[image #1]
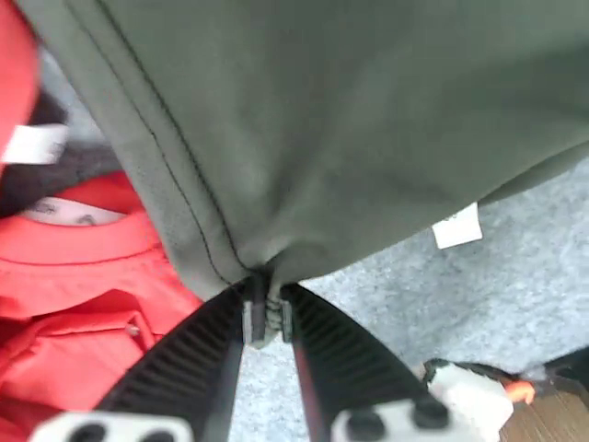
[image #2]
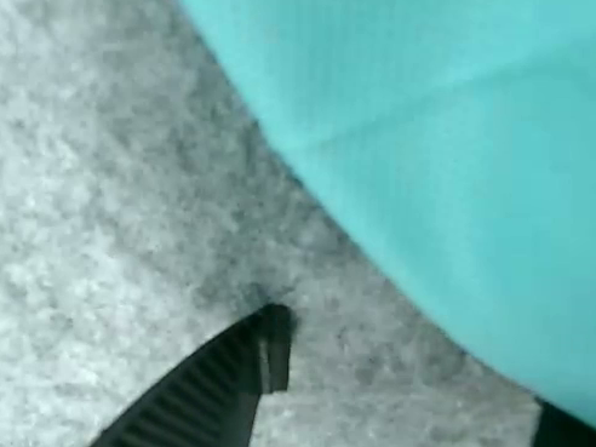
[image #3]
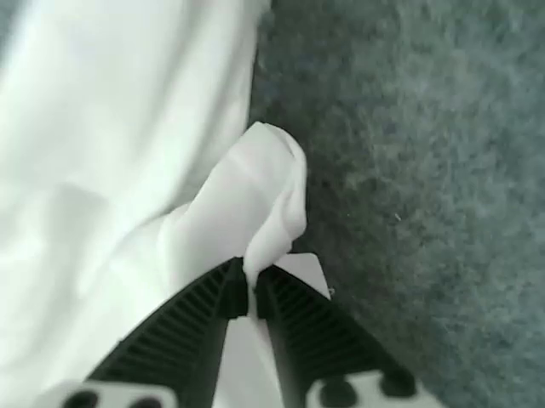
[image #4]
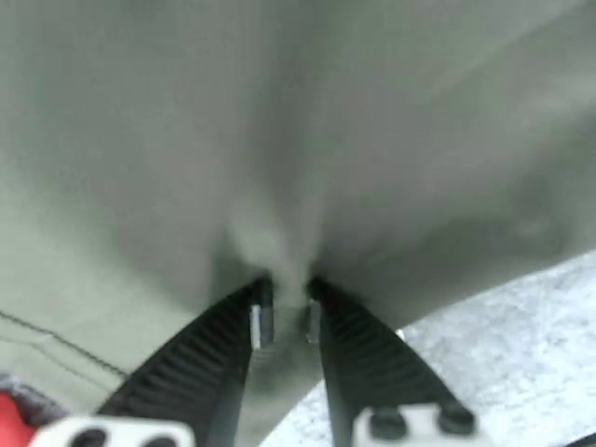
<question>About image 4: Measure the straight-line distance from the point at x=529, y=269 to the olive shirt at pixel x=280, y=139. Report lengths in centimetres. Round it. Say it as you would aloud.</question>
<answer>nine centimetres</answer>
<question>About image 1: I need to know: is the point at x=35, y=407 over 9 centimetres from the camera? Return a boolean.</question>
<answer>true</answer>
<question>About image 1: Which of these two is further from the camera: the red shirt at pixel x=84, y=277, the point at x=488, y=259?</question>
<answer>the point at x=488, y=259</answer>
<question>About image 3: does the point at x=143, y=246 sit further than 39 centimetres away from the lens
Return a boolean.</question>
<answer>false</answer>
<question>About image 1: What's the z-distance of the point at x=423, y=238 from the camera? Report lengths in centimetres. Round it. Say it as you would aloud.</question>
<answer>eighteen centimetres</answer>
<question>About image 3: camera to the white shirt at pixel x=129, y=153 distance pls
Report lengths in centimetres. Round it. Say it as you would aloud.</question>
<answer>seventeen centimetres</answer>
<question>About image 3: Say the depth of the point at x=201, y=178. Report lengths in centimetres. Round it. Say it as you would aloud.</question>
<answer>sixteen centimetres</answer>
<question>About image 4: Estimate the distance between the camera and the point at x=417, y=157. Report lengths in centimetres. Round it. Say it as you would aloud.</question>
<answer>twelve centimetres</answer>
